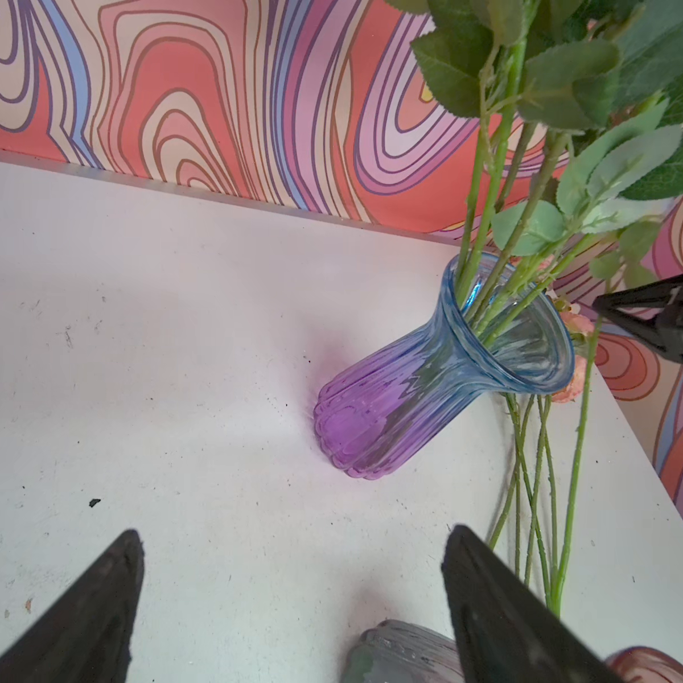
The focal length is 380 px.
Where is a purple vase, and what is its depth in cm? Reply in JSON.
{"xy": [422, 402], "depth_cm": 29.4}
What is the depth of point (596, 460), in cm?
54.4
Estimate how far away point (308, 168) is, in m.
0.554
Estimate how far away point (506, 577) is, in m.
0.076
